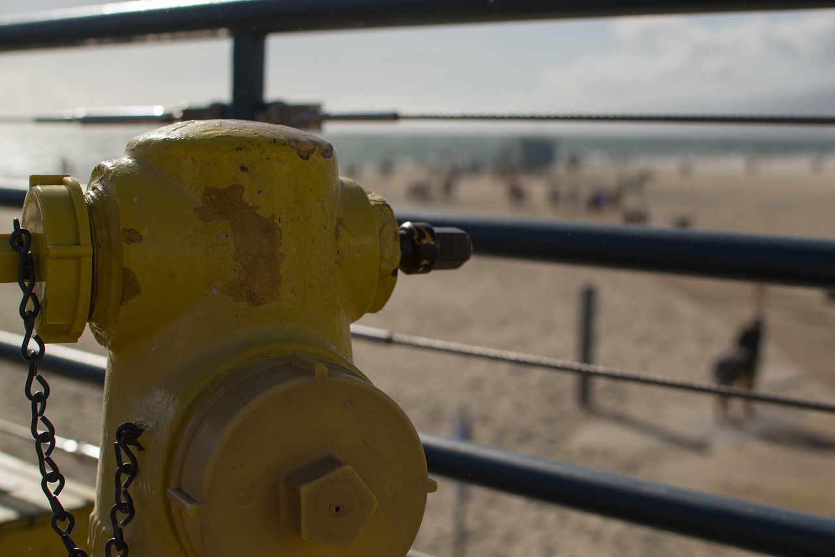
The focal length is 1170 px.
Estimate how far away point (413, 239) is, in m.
0.80
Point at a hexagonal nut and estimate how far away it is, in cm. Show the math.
Pixel: (327, 503)
Opposite edges: (287, 474), (364, 527)
Apparent size = sqrt((364 - 287)^2 + (527 - 474)^2) = 93 px
True size: about 5.0 cm
Depth = focal length * true size / apparent size = 1170 * 5.0 / 93 = 62.9 cm
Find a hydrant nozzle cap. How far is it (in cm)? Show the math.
Pixel: (60, 255)
Opposite edges: (53, 175), (67, 340)
Apparent size = sqrt((67 - 53)^2 + (340 - 175)^2) = 166 px
True size: about 9.4 cm
Depth = focal length * true size / apparent size = 1170 * 9.4 / 166 = 66.3 cm
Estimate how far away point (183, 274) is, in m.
0.69
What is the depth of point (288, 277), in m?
0.71
